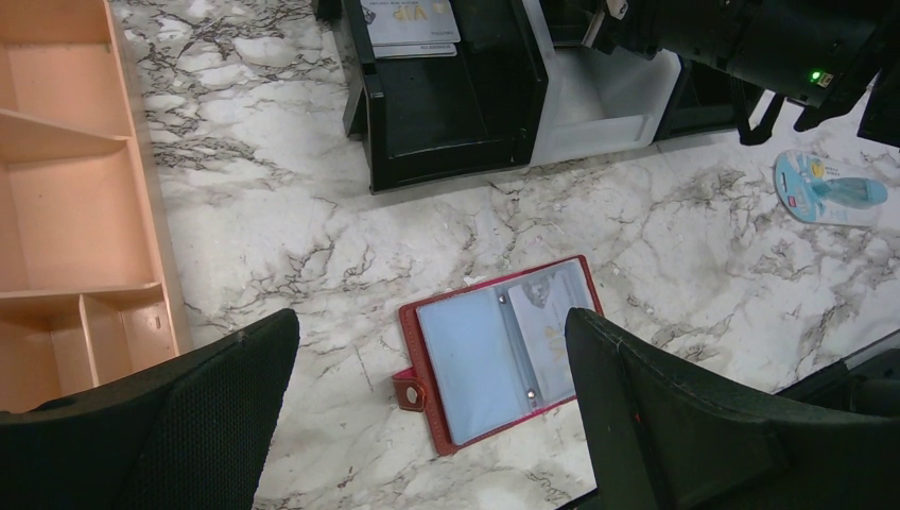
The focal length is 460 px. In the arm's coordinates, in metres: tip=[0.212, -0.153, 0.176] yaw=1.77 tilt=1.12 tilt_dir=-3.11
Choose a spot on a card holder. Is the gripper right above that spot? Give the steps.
Card holder: at (488, 377)
Going straight down, the gripper lands at: (354, 339)
Offset right in the picture ≈ 0.091 m
Offset up in the picture ≈ -0.024 m
Picture right, in the arm's axes = (cos(yaw), sin(yaw)) = (cos(1.77), sin(1.77)) = (-0.198, 0.980)
Picture up, in the arm's axes = (-sin(yaw), cos(yaw)) = (-0.980, -0.198)
Move = offset right × picture right + offset up × picture up = 0.091 × (-0.198, 0.980) + (-0.024) × (-0.980, -0.198) = (0.006, 0.094) m
Target = tip + move = (0.212, -0.153) + (0.006, 0.094) = (0.218, -0.059) m
Distance to move = √(0.006² + 0.094²) = 0.094 m
Lined up (within 0.02 m)? 0.094 ≥ 0.02, so no
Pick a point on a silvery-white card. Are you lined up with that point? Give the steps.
Silvery-white card: at (408, 21)
Going straight down, the gripper lands at: (354, 339)
Offset right in the picture ≈ 0.026 m
Offset up in the picture ≈ 0.236 m
Picture right, in the arm's axes = (cos(yaw), sin(yaw)) = (cos(1.77), sin(1.77)) = (-0.198, 0.980)
Picture up, in the arm's axes = (-sin(yaw), cos(yaw)) = (-0.980, -0.198)
Move = offset right × picture right + offset up × picture up = 0.026 × (-0.198, 0.980) + 0.236 × (-0.980, -0.198) = (-0.236, -0.021) m
Target = tip + move = (0.212, -0.153) + (-0.236, -0.021) = (-0.024, -0.174) m
Distance to move = √((-0.236)² + (-0.021)²) = 0.237 m
Lined up (within 0.02 m)? 0.237 ≥ 0.02, so no
